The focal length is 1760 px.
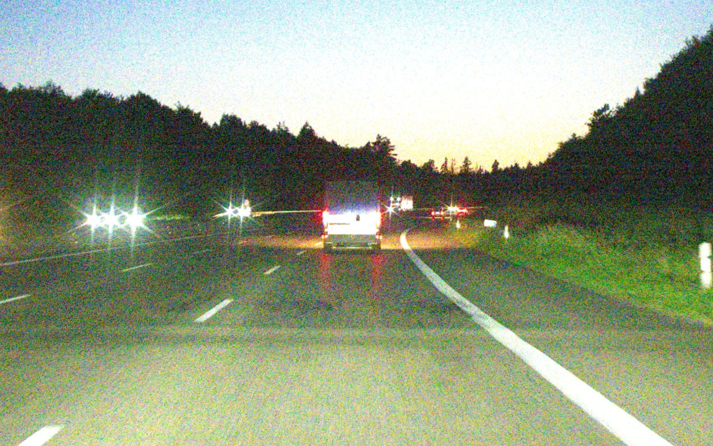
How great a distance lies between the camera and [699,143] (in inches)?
2661

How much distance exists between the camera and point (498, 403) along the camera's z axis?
13.4 metres

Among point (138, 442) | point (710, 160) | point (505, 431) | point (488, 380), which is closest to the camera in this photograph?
point (138, 442)

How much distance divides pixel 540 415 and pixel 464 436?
119 centimetres

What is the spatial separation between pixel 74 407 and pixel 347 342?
6175 mm

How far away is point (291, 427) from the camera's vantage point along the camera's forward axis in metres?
11.8

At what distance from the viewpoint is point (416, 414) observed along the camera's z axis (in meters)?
12.5

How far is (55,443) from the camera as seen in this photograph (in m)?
10.9

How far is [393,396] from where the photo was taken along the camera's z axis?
13699 millimetres

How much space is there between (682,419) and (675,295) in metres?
15.6

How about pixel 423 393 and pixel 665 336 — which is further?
pixel 665 336

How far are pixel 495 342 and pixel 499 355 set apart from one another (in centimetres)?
159

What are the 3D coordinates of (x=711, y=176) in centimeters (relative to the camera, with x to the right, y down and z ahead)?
(1109, -145, 5494)

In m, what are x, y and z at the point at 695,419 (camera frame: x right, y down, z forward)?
(2.43, 1.39, 12.56)

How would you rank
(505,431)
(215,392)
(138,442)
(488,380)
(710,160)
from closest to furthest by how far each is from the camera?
1. (138,442)
2. (505,431)
3. (215,392)
4. (488,380)
5. (710,160)

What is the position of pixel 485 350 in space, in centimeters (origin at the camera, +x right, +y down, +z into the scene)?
(133, 130, 1812)

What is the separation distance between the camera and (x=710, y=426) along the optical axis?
12169 mm

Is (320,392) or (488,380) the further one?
(488,380)

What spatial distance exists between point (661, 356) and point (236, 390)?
533 centimetres

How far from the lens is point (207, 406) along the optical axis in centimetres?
1295

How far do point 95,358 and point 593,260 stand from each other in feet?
79.9

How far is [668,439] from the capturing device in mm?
11405

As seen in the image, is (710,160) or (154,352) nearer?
(154,352)
